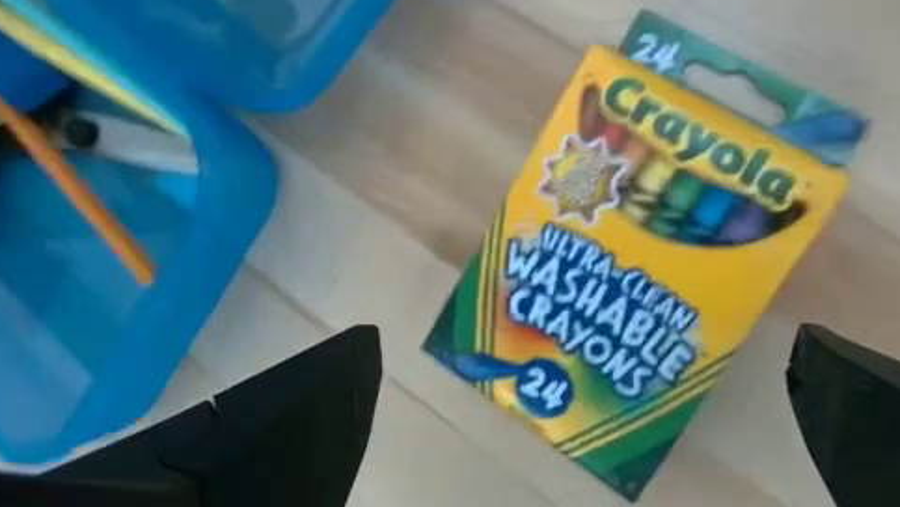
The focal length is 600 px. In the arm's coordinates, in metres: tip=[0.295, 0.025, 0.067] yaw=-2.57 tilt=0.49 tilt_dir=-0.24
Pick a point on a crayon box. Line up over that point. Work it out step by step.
Crayon box: pixel (645, 246)
Where the gripper would land: (632, 320)
Offset right in the picture ~ 0.002 m
Offset up in the picture ~ 0.019 m
Picture right, in the arm's axes = (cos(yaw), sin(yaw)) = (cos(-2.57), sin(-2.57)) = (-0.841, -0.541)
Picture up, in the arm's axes = (-sin(yaw), cos(yaw)) = (0.541, -0.841)
Move = offset right * picture right + offset up * picture up = 0.002 * (-0.841, -0.541) + 0.019 * (0.541, -0.841) = (0.009, -0.017) m
New position = tip + move = (0.295, 0.025) + (0.009, -0.017) = (0.304, 0.008) m
Length of the move = sqrt(0.009**2 + (-0.017)**2) = 0.019 m
Lined up before the move (within 0.02 m)? 0.019 < 0.02, so yes
